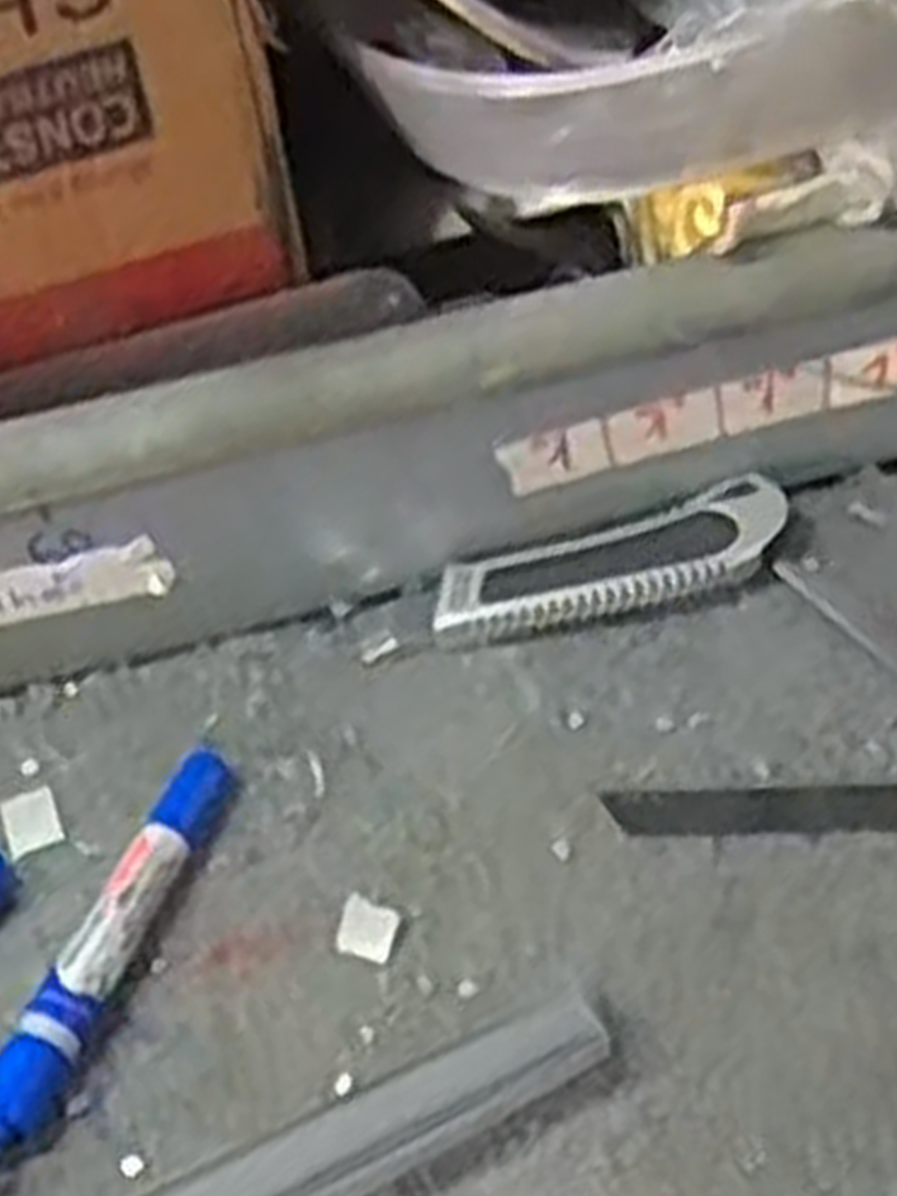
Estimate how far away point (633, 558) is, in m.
0.604
